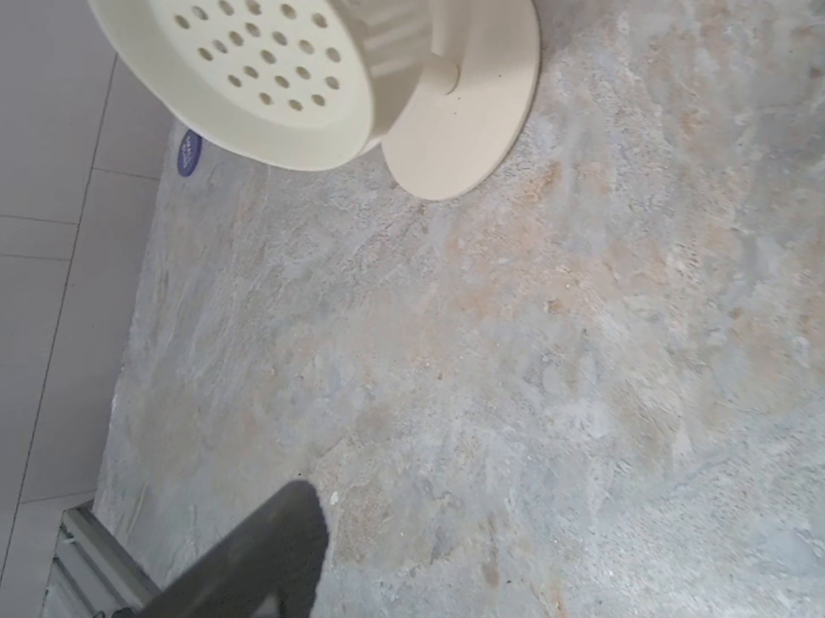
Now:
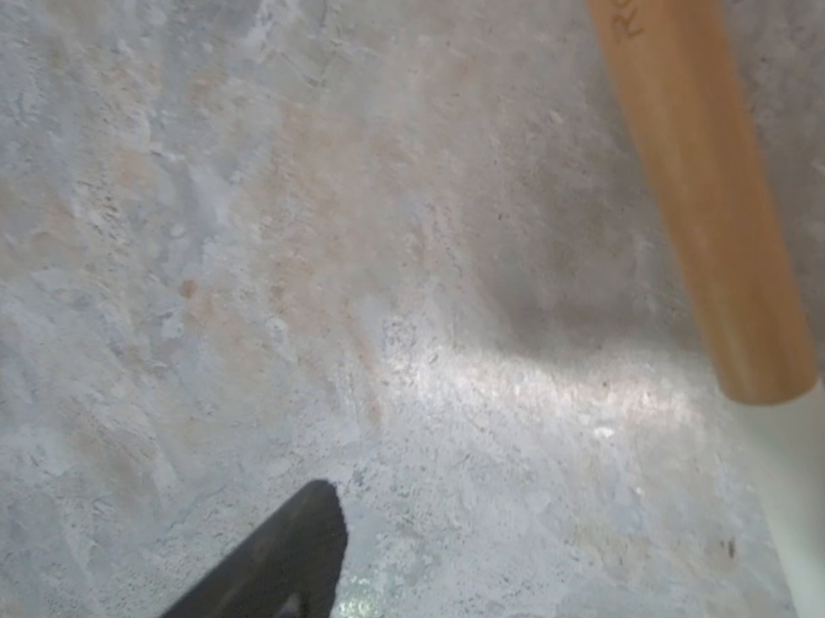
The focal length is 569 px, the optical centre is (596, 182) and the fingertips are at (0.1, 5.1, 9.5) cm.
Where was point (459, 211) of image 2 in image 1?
out of view
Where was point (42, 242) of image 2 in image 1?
[638, 279]
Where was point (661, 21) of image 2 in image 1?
out of view
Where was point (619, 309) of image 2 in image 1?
out of view
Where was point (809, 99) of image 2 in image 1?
out of view
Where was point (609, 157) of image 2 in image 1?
out of view
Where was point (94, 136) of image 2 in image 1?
[695, 218]
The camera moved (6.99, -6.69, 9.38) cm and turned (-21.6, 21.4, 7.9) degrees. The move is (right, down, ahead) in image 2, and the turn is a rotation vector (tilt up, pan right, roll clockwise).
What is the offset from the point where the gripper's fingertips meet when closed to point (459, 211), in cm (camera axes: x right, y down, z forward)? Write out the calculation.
Match in image 1: out of view, so can't triangulate
Estimated depth ≈ 11.9 cm
Right of the camera = (x − centre x) × depth / focal length = (459 − 596) × 11.9 / 569 = -2.9 cm
Down from the camera = (y − centre y) × depth / focal length = (211 − 182) × 11.9 / 569 = 0.6 cm
Offset = (right, down, depth) − fingertips = (-2.9, 0.6, 11.9) − (0.1, 5.1, 9.5) = (-3.0, -4.5, 2.4) cm
Between the fingers? no
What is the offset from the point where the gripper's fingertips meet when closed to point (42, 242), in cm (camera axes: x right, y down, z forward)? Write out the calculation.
Match in image 1: (638, 279)
Lens distortion: small
Without the rotation = (638, 279) rotated by (21.6, -21.4, -7.9) degrees = (416, 68)
Shift in x = 416 − 42 = 374 px
Pixels from centre = 416 − 596 = -180 px
Depth = (focal length × move right − pixels from centre × move ahead) / shift = (569 × 6.99 − (-180) × 9.38) / 374 = (3977.31 − (-1688.4)) / 374 = 5665.71 / 374 = 15.1 cm
Right of the camera = (x − centre x) × depth / focal length = (42 − 596) × 15.1 / 569 = -14.7 cm
Down from the camera = (y − centre y) × depth / focal length = (242 − 182) × 15.1 / 569 = 1.6 cm
Offset = (right, down, depth) − fingertips = (-14.7, 1.6, 15.1) − (0.1, 5.1, 9.5) = (-14.8, -3.5, 5.6) cm
Between the fingers? no
